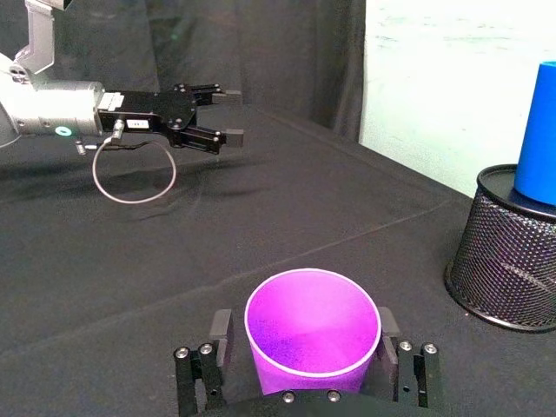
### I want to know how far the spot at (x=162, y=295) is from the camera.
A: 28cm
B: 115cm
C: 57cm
A

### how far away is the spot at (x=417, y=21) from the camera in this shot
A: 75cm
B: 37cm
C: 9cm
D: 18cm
A

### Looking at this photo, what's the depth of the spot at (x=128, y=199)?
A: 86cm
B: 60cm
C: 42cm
C

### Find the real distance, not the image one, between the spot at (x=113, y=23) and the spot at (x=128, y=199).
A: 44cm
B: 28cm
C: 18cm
A

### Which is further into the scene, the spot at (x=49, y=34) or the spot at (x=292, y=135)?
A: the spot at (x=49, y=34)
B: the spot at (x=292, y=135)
B

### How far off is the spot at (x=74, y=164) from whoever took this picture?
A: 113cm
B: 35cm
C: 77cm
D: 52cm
D

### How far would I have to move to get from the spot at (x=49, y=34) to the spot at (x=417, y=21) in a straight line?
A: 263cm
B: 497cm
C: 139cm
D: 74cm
D

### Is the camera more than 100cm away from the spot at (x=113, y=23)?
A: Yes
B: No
B

